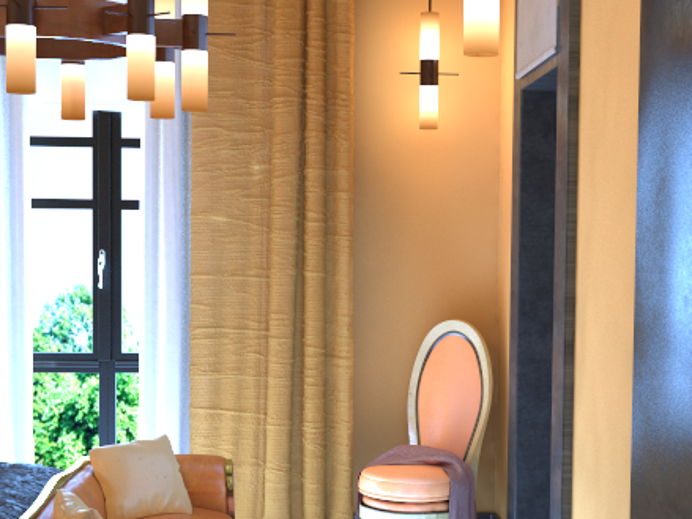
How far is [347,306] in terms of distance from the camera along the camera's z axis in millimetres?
6508

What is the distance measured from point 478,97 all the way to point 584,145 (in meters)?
2.01

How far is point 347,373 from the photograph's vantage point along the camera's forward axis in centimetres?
651

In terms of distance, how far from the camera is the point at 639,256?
3.02m

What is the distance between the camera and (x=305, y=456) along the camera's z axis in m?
6.51

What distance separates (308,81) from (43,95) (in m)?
1.33

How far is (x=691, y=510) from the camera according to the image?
257 cm

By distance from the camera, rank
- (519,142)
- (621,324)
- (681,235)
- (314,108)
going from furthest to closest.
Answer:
(314,108)
(519,142)
(621,324)
(681,235)

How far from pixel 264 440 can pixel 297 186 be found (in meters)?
1.20

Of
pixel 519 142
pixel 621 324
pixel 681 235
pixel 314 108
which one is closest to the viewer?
pixel 681 235

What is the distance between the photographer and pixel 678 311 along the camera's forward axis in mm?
2689

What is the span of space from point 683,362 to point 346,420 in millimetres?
3962

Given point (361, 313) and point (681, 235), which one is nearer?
point (681, 235)

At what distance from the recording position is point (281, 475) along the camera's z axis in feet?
21.3

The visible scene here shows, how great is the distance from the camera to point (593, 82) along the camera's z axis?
4.61 m

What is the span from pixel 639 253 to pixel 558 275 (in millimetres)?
1957

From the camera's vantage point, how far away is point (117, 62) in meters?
6.88

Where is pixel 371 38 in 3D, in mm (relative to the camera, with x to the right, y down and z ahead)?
(123, -1046, 6695)

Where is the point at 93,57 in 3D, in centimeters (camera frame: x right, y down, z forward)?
(-89, -71, 503)

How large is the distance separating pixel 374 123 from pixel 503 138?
0.62 m

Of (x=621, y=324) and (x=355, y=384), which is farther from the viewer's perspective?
(x=355, y=384)

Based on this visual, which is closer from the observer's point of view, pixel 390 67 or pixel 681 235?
pixel 681 235

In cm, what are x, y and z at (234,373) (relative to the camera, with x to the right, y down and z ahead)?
(-52, 53, 656)
